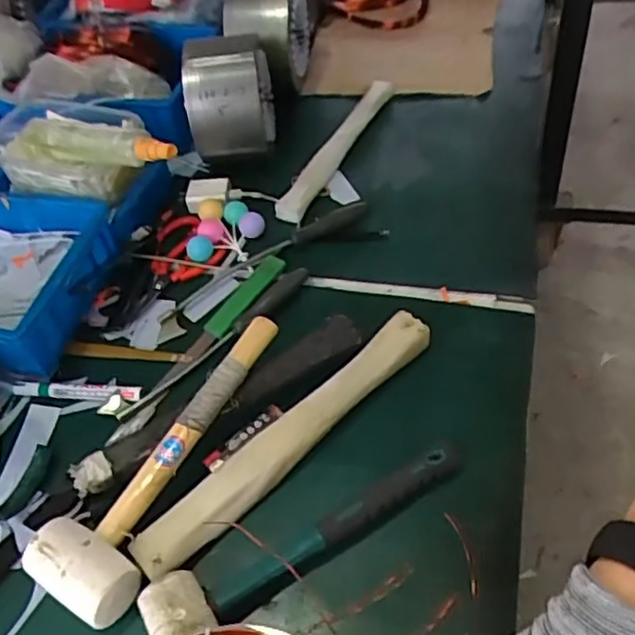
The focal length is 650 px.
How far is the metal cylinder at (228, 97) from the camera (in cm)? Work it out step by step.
Endpoints: (228, 37), (228, 157)
Actual span ≈ 14.9 cm
Span in the image = 157 − 37 = 120 px
Distance = focal length × actual span ÷ span in the image = 650 × 14.9 ÷ 120 = 80.7 cm
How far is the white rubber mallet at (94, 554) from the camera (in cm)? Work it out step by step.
Endpoints: (277, 325), (27, 575)
Actual span ≈ 32.0 cm
Span in the image = √((277 − 27)² + (575 − 325)²) = 354 px
Distance = focal length × actual span ÷ span in the image = 650 × 32.0 ÷ 354 = 58.8 cm
